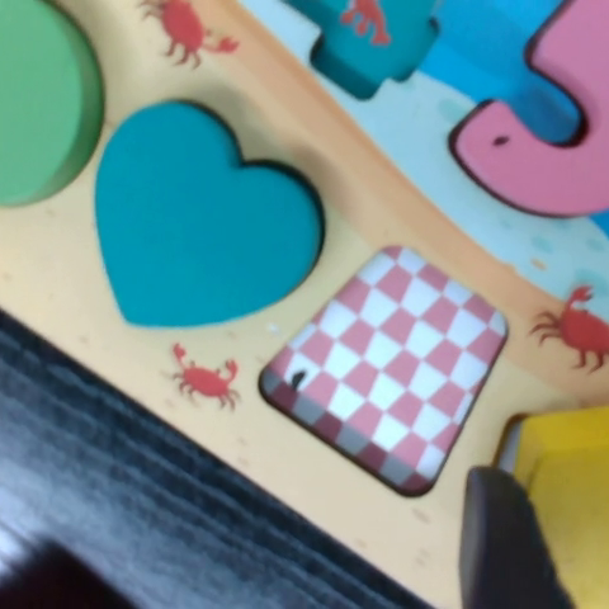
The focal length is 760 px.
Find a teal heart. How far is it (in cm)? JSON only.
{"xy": [209, 235], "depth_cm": 11.5}
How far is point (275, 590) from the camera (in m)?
0.13
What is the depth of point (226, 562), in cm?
13.1
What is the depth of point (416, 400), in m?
0.13
